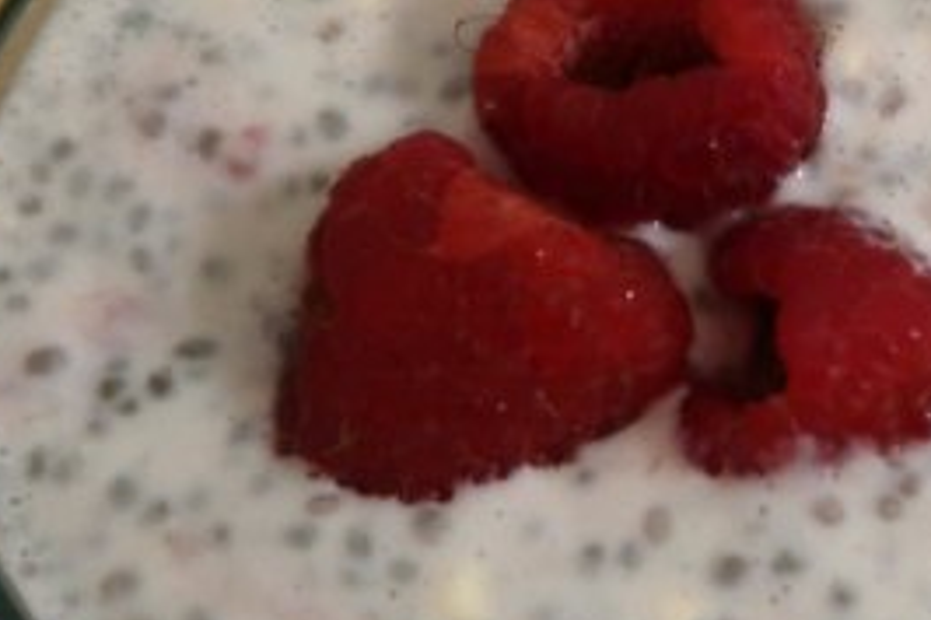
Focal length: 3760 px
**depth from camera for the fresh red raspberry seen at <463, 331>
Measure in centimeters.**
Approximately 21.4 centimeters.

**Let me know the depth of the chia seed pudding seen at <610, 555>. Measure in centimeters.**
Approximately 21.8 centimeters.

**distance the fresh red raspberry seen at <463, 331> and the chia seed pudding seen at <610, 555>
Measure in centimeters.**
Approximately 1.6 centimeters.

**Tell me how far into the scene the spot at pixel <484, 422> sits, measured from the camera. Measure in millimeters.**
Approximately 217 millimeters.

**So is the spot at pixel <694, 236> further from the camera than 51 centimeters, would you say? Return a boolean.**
False

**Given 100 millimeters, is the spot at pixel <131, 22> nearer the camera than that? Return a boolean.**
False

